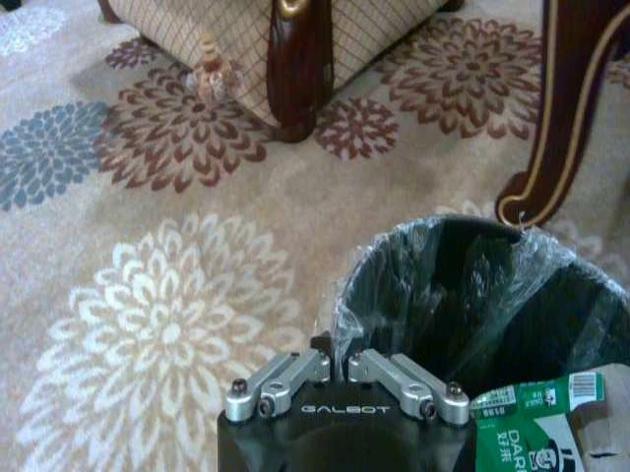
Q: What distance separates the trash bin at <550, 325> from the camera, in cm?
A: About 26.8 cm.
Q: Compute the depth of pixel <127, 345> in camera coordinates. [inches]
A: It's about 22.5 in away.
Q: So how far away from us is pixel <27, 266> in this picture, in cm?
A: Around 68.5 cm.
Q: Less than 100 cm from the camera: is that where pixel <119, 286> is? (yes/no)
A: yes
